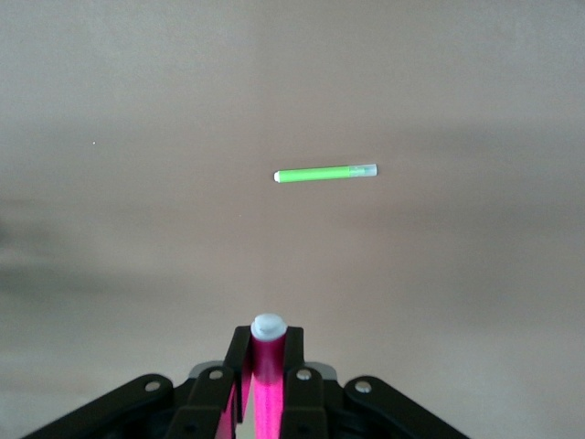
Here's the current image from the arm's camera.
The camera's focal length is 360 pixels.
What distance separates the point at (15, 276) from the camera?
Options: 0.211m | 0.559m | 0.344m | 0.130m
0.559m

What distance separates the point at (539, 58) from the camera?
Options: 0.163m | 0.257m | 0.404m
0.404m

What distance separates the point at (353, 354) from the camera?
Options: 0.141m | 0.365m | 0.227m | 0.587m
0.587m

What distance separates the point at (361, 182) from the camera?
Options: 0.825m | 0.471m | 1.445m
0.471m

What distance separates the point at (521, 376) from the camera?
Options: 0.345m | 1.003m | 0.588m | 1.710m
0.588m

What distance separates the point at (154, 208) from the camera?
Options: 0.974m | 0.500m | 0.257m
0.500m

